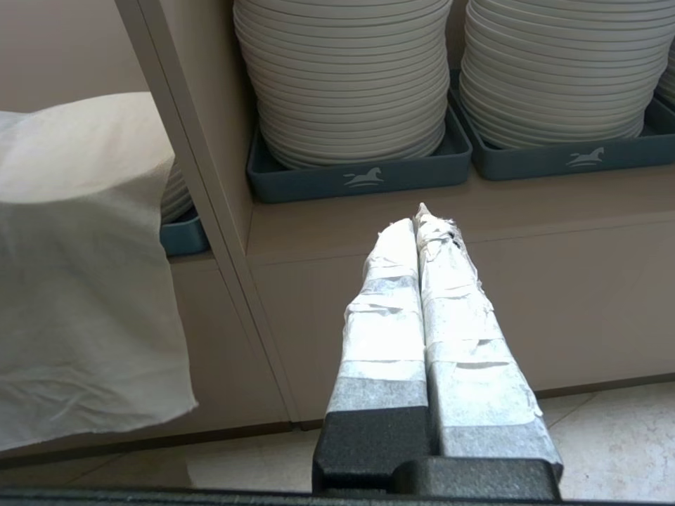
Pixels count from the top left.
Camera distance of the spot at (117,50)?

In this image, the depth of the spot at (117,50) is roughly 68 cm.

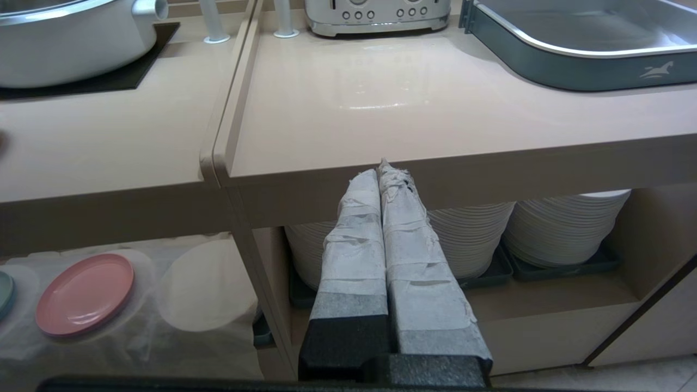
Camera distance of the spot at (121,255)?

In this image, the depth of the spot at (121,255) is roughly 82 cm.

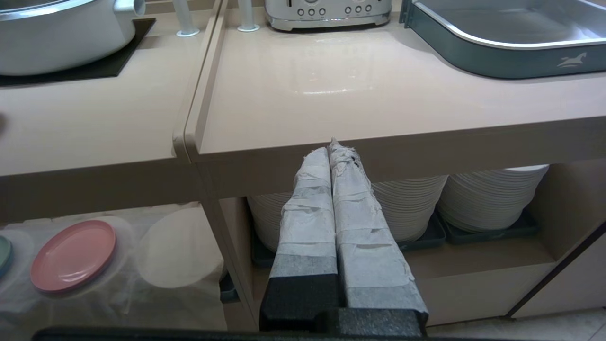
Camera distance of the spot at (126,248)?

In this image, the depth of the spot at (126,248) is roughly 79 cm.

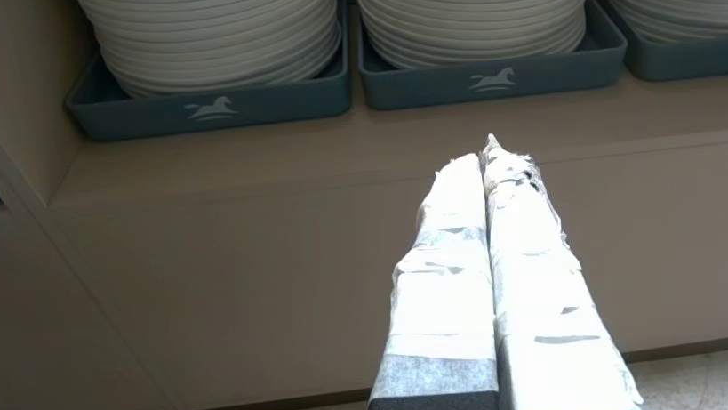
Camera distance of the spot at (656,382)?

In this image, the depth of the spot at (656,382) is roughly 72 cm.

